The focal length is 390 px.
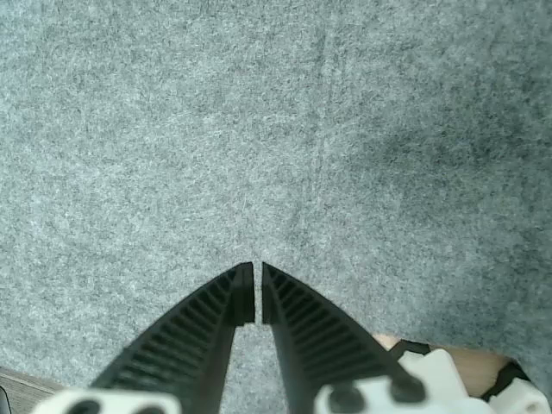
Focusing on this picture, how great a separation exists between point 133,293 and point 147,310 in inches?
0.54

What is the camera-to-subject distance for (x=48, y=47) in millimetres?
238

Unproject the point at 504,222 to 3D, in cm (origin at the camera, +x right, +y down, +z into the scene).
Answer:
(11.5, 0.8, 19.5)

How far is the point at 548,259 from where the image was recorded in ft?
0.632

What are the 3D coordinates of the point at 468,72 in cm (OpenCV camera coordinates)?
(9.4, -6.6, 19.0)

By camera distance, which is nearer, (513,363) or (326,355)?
(326,355)

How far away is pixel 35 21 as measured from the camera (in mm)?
237

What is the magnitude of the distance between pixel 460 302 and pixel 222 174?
0.145m

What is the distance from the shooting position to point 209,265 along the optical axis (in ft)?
0.765

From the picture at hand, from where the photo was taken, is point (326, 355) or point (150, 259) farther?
point (150, 259)

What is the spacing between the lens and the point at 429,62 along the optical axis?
0.193 m

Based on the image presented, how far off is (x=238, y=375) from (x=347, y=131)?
0.518 feet

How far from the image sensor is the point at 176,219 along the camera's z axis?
0.768 feet

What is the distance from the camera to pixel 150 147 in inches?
9.12

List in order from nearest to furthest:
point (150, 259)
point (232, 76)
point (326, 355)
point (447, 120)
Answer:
point (326, 355), point (447, 120), point (232, 76), point (150, 259)

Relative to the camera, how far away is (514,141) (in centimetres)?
19.0

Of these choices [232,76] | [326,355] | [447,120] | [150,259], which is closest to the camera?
[326,355]

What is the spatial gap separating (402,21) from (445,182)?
83 millimetres

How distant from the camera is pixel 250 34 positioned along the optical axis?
0.210 m

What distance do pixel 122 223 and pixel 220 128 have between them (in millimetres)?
87

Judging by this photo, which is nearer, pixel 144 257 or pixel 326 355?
pixel 326 355

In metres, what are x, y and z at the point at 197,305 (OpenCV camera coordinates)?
(-0.022, 0.028, 0.112)

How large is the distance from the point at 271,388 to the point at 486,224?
152mm
